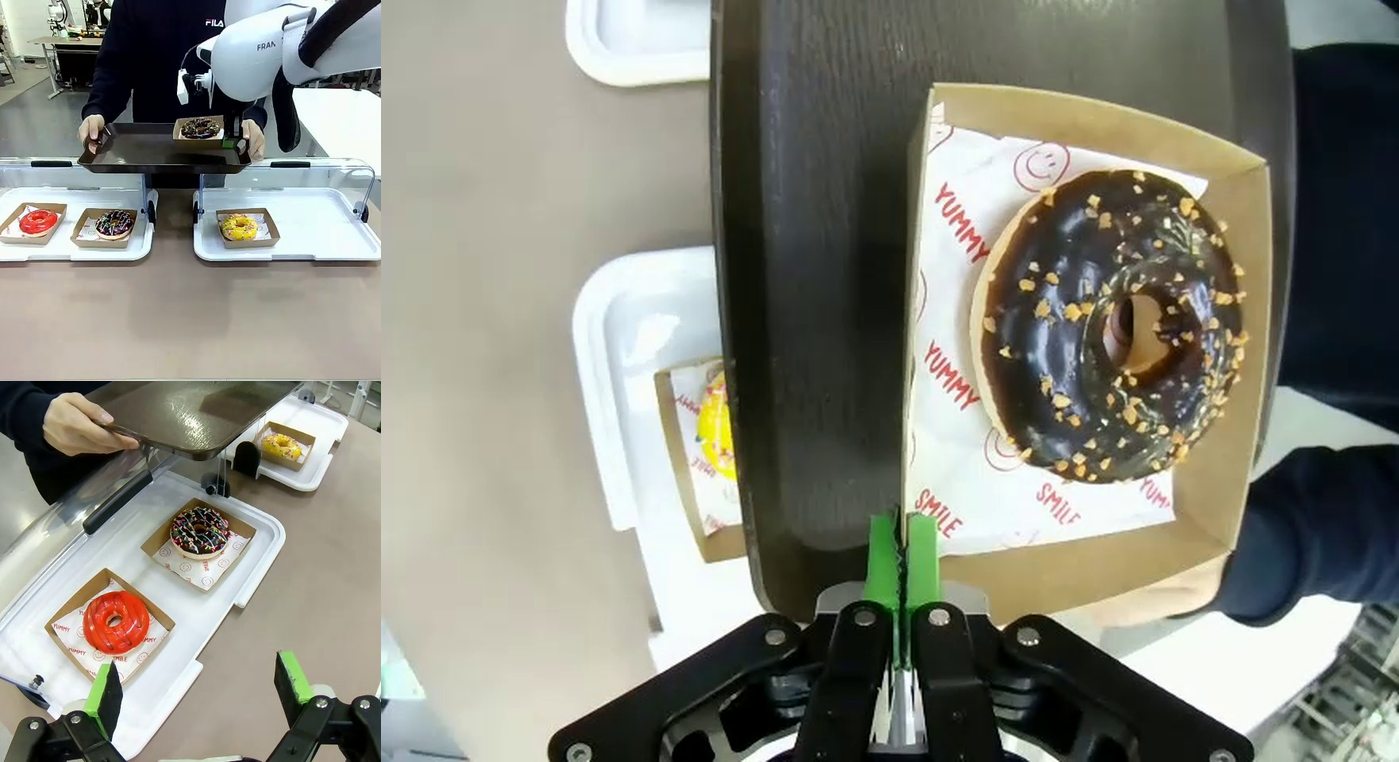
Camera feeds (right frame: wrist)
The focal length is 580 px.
Question: How far away does the tray @ (809, 240) sit from the point where this was shot? No need to be exact.
Answer: 173 mm

Question: The surface at (448, 698) or the surface at (1164, 29): which one is farther away from the camera?
Answer: the surface at (448, 698)

Question: What is the depth value of the surface at (463, 151)? No need to be exact.
Answer: 272 mm

Question: What depth would a depth sensor at the camera report for the surface at (790, 511)? No need to be exact.
Answer: 191 mm

Question: Compute the depth of the surface at (1131, 91) in camera coordinates. No need to be exact.
Answer: 204 mm

Question: Distance of the surface at (699, 328) from the lens? No need to be exact.
Answer: 350 mm

Question: Need depth of the surface at (504, 280) from the camera. No need to be exact.
Answer: 308 mm

Question: The tray @ (809, 240) and the surface at (790, 511): distance? No need to be exact.
Answer: 90 mm

